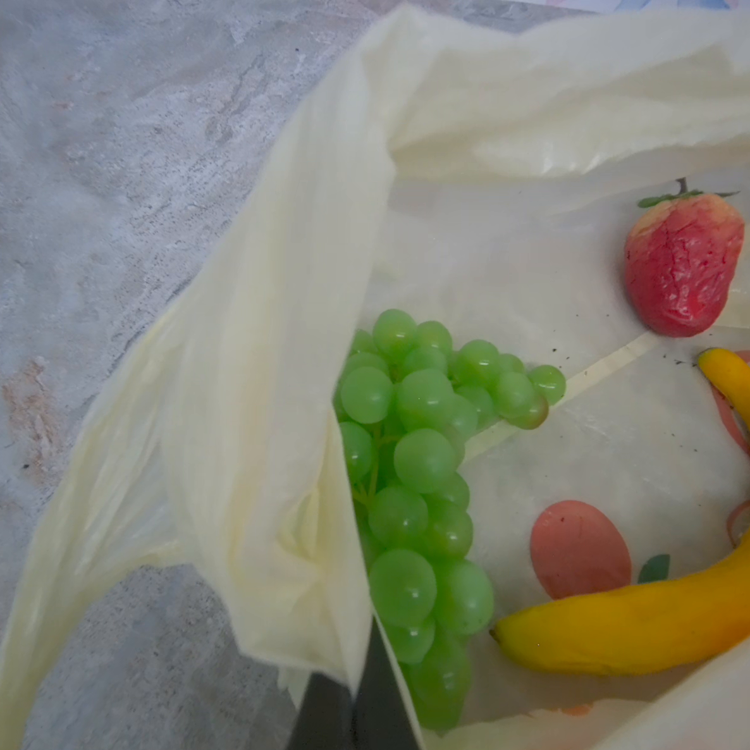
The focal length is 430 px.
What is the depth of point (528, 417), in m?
0.183
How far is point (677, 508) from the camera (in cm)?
19.5
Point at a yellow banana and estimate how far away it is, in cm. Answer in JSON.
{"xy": [746, 572], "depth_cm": 15.9}
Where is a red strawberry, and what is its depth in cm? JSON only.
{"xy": [683, 262], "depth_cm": 21.6}
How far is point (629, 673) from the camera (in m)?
0.149
